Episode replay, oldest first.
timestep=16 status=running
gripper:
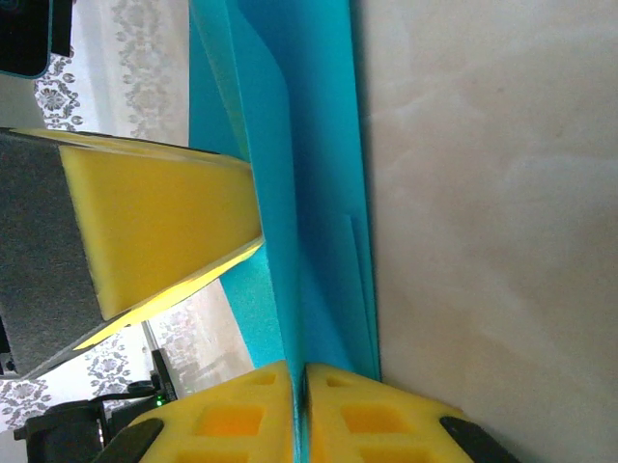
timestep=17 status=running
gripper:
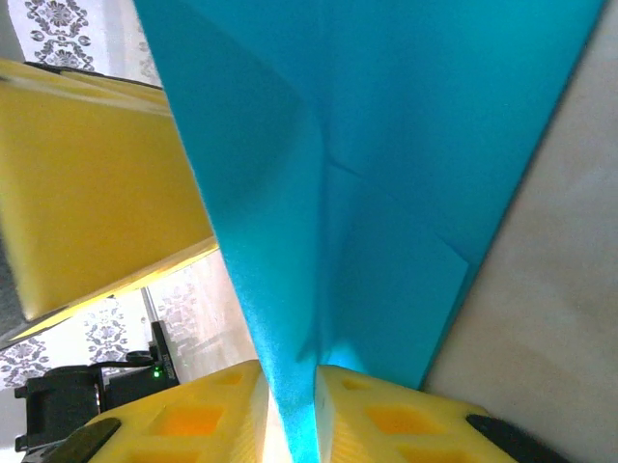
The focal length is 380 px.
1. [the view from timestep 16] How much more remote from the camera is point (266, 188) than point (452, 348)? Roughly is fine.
approximately 2 cm
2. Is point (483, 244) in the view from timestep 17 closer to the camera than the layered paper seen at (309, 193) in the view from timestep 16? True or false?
true
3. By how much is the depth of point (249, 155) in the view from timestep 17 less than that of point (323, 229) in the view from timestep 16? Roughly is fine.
2 cm
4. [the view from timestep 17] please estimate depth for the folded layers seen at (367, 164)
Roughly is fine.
approximately 7 cm
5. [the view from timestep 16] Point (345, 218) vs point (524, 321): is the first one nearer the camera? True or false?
false
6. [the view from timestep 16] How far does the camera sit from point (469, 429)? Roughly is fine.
approximately 6 cm
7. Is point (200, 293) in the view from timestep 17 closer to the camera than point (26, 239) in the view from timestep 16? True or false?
false
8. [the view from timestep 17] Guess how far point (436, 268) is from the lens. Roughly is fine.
approximately 7 cm
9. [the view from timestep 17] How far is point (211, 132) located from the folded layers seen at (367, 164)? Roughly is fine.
approximately 3 cm
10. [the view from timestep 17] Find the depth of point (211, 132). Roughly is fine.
approximately 6 cm
